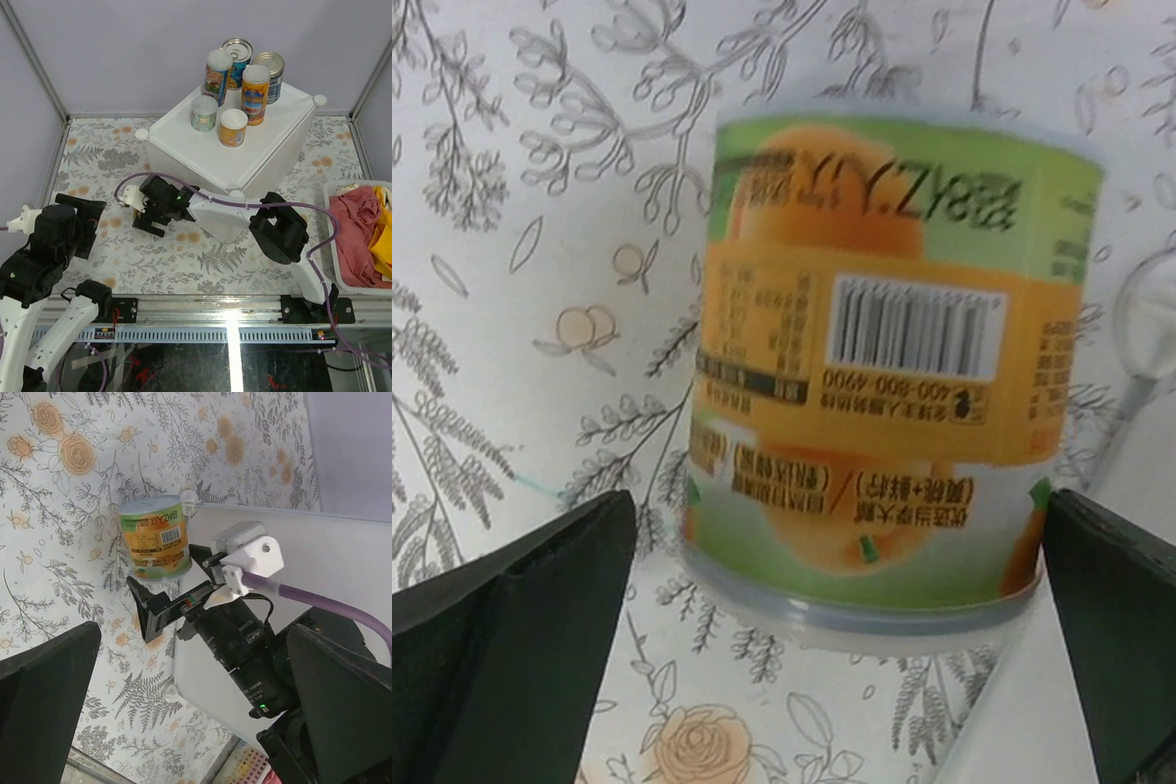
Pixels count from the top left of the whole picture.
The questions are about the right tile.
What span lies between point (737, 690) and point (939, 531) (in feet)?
0.35

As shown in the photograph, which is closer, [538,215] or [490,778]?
[490,778]

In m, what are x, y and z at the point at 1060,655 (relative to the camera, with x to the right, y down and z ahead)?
(0.070, 0.066, 0.175)

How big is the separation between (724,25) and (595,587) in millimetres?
126

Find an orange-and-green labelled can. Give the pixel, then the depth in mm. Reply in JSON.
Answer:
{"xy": [882, 358], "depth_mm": 112}

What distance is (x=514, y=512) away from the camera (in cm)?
18.3

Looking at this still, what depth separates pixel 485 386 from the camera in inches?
6.97

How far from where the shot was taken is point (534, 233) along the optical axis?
172 millimetres

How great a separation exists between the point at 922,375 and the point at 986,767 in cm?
12.9

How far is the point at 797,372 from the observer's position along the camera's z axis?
0.12 meters

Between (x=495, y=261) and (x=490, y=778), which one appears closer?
(x=490, y=778)

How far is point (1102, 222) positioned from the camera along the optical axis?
0.19 metres

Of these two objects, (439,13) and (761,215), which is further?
(439,13)

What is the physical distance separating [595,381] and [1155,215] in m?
0.15

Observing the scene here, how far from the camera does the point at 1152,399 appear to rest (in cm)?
18.4

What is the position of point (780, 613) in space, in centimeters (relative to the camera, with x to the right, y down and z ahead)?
(-0.1, 3.7, 12.1)

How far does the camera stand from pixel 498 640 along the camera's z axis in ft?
0.31

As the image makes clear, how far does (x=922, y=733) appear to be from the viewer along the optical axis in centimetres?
20.6
